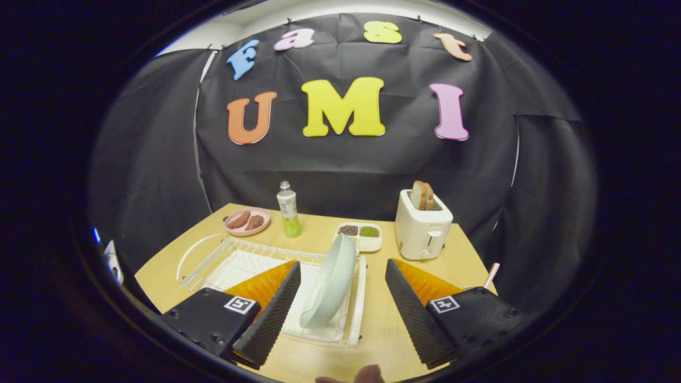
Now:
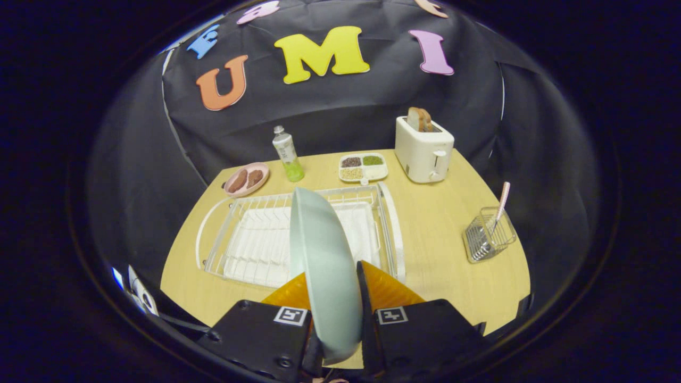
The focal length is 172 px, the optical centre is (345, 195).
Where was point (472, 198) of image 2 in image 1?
[461, 276]
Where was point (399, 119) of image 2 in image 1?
[403, 192]
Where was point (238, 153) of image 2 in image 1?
[247, 193]
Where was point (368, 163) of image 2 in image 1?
[365, 234]
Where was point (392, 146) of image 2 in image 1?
[393, 218]
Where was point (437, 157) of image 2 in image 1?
[431, 237]
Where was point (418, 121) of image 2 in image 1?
[420, 197]
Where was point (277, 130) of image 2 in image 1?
[284, 185]
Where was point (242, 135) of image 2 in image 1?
[254, 177]
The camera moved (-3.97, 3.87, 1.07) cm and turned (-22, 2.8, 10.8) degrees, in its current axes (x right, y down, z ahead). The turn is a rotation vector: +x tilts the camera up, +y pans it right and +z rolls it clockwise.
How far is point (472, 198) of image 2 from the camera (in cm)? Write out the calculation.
In image 1: (461, 276)
Lens distortion: too large to triangulate
Depth ≈ 42.8 cm
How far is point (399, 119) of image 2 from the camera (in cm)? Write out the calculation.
In image 1: (403, 192)
Lens distortion: too large to triangulate
Depth ≈ 53.5 cm
